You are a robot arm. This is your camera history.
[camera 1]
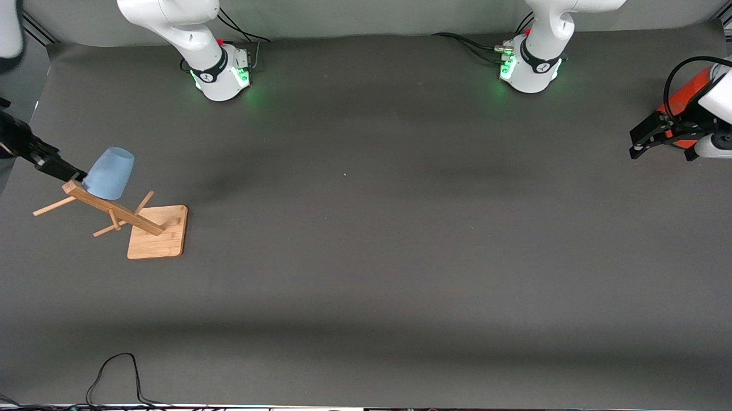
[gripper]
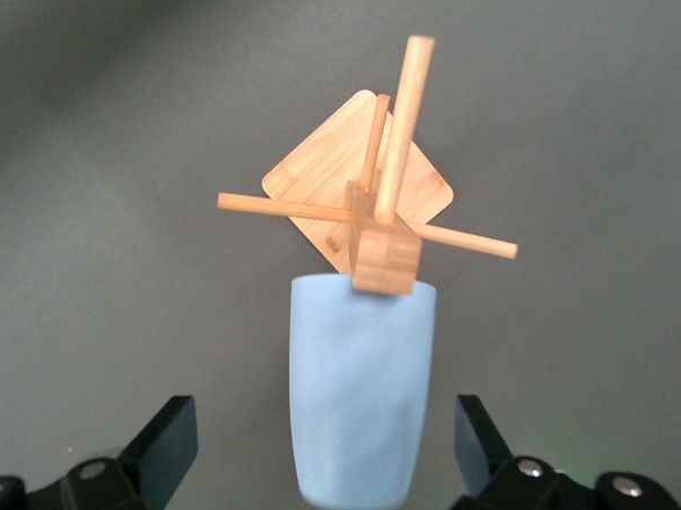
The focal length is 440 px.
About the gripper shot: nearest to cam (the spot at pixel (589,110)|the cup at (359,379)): The cup at (359,379)
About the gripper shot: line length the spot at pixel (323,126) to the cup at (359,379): 35.1 cm
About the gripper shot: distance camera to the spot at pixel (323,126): 49.0 cm
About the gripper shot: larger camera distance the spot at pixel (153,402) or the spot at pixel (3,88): The spot at pixel (153,402)
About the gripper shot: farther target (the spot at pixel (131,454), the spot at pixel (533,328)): The spot at pixel (533,328)
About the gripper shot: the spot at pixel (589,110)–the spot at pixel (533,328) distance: 26.7 cm
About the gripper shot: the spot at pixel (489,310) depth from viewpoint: 54.8 cm
